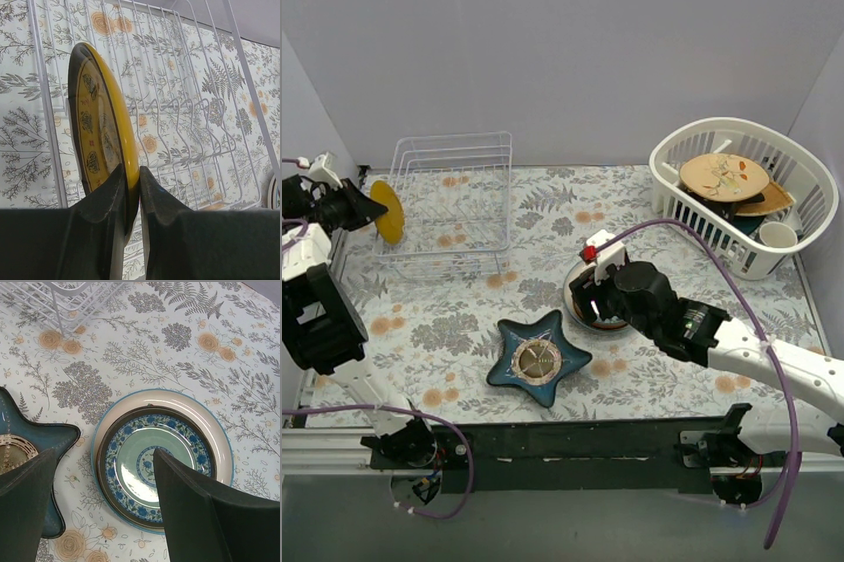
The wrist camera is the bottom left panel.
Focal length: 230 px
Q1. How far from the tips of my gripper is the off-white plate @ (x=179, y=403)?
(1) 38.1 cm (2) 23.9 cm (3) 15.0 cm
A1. (2)

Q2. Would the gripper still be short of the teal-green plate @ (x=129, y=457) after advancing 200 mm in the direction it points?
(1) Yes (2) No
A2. (2)

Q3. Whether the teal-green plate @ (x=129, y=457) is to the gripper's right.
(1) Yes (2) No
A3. (1)

